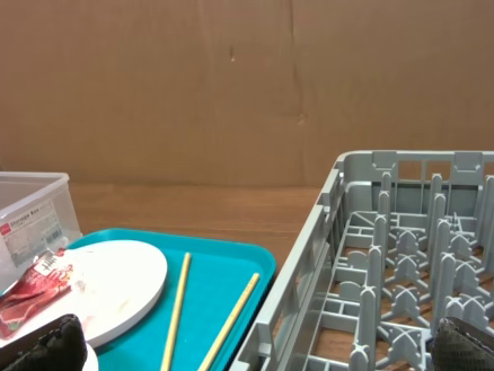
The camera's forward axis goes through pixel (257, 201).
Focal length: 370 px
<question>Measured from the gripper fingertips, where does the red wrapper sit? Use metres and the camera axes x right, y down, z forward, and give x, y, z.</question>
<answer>(-0.242, 0.061, 0.312)</answer>
